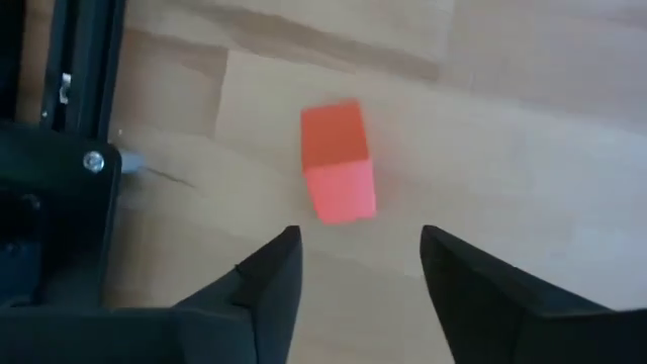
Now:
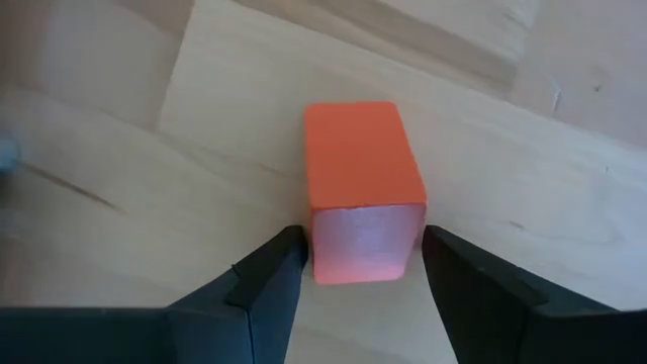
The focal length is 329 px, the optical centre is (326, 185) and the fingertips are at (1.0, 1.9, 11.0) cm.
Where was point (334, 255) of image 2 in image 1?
[325, 198]
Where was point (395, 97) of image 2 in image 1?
[359, 97]
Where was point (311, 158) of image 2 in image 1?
[304, 143]
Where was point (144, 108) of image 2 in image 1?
[206, 126]
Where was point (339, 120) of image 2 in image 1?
[321, 118]
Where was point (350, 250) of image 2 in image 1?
[334, 194]
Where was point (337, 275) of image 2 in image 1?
[331, 215]
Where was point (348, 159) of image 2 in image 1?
[325, 141]
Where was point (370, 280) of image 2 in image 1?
[355, 217]
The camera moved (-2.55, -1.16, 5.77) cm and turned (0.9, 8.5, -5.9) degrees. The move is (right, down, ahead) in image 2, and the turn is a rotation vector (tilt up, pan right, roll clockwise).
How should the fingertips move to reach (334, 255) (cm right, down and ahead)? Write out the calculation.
Same point in image 1: (325, 198)
Lens distortion: small
Corrected for the turn = (325, 198) rotated by (-0.9, -8.5, 5.9) degrees = (274, 201)
Shift in x = 274 - 334 = -60 px
Pixels from centre = 274 - 326 = -52 px
Depth = (focal length * move right - pixels from centre * move ahead) / shift = (329 * (-2.55) - (-52) * 5.77) / (-60) = (-838.95 - (-300.04)) / (-60) = -538.91 / (-60) = 9.0 cm
Right of the camera = (x - centre x) * depth / focal length = (334 - 326) * 9.0 / 329 = 0.2 cm
Down from the camera = (y - centre y) * depth / focal length = (255 - 185) * 9.0 / 329 = 1.9 cm
Offset = (right, down, depth) - fingertips = (0.2, 1.9, 9.0) - (1.0, 1.9, 11.0) = (-0.8, 0.0, -2.0) cm
Would the fingertips close on that exact spot? yes
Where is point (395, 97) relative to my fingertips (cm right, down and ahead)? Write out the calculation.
Same point in image 1: (359, 97)
Lens distortion: small
Corrected for the turn = (359, 97) rotated by (-0.9, -8.5, 5.9) degrees = (319, 104)
Shift in x = 319 - 395 = -76 px
Pixels from centre = 319 - 326 = -7 px
Depth = (focal length * move right - pixels from centre * move ahead) / shift = (329 * (-2.55) - (-7) * 5.77) / (-76) = (-838.95 - (-40.39)) / (-76) = -798.56 / (-76) = 10.5 cm
Right of the camera = (x - centre x) * depth / focal length = (395 - 326) * 10.5 / 329 = 2.2 cm
Down from the camera = (y - centre y) * depth / focal length = (97 - 185) * 10.5 / 329 = -2.8 cm
Offset = (right, down, depth) - fingertips = (2.2, -2.8, 10.5) - (1.0, 1.9, 11.0) = (1.2, -4.7, -0.5) cm
Would the fingertips close on that exact spot? no
